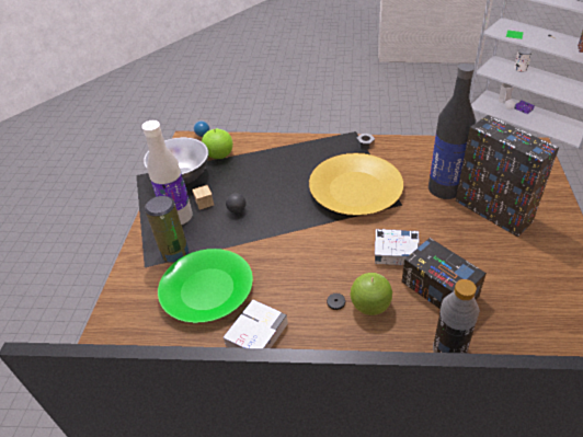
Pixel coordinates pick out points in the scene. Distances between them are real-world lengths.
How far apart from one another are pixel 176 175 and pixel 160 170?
0.120 feet

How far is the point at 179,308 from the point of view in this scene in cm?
95.5

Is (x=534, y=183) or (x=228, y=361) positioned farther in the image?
(x=534, y=183)

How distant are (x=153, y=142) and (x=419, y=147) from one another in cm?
63.3

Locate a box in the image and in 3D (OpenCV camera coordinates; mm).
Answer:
[438, 272], at (259, 95, 896)

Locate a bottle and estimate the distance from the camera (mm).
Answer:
(457,320), 760 mm

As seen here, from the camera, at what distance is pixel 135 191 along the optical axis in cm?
258.3

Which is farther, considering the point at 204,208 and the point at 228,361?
the point at 204,208

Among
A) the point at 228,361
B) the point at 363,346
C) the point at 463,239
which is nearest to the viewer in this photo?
the point at 228,361

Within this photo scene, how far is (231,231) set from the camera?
1.10 m

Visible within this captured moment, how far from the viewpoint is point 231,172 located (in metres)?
1.24

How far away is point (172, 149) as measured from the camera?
1261 millimetres

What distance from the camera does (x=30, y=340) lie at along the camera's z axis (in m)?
2.01

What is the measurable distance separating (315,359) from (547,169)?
57.9 centimetres

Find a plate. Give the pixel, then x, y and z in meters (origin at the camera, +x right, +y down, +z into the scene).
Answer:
[356, 184], at (0.149, -0.077, 1.175)

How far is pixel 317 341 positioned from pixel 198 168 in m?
0.49

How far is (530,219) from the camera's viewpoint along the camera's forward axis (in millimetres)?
1032

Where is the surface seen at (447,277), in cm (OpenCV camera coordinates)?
(27.2, 10.3, 88.6)

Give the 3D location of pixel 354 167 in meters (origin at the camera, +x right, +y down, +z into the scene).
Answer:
(0.148, -0.121, 1.213)

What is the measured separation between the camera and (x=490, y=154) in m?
0.98
